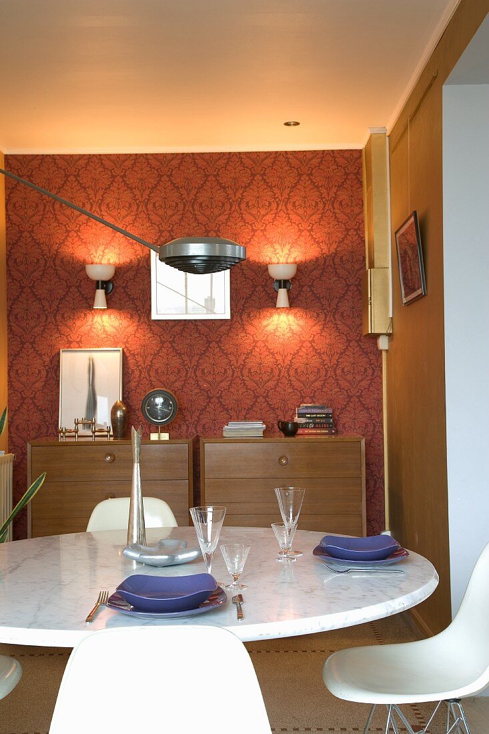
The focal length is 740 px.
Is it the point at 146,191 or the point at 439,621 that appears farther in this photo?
the point at 146,191

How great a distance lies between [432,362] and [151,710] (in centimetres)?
249

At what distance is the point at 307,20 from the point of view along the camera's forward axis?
3.12 metres

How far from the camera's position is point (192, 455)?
4.34 m

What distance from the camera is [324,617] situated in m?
1.59

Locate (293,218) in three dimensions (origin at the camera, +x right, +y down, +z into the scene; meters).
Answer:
(0.32, -0.97, 4.82)

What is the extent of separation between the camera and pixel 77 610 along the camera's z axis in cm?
166

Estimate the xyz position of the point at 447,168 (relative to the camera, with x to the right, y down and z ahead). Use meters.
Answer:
(0.86, -0.84, 3.15)

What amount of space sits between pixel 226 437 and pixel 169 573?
2391 millimetres

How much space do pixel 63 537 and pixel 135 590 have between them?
92 centimetres

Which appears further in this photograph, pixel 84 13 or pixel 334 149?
pixel 334 149

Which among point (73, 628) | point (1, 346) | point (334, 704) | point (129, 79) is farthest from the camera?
point (1, 346)

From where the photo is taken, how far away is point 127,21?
3.11 metres

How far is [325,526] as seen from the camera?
4.25 metres

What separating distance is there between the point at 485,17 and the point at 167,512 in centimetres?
217

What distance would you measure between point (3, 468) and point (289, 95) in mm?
2688

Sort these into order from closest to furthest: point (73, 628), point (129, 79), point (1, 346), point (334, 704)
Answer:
point (73, 628) < point (334, 704) < point (129, 79) < point (1, 346)

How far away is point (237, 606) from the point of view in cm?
164

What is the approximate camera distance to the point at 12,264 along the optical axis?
481cm

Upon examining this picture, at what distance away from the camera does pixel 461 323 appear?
3139 millimetres

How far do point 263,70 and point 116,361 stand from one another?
80.4 inches

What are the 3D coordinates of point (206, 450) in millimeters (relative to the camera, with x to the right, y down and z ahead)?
(-219, 483, 4273)

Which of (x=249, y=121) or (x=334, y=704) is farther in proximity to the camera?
(x=249, y=121)
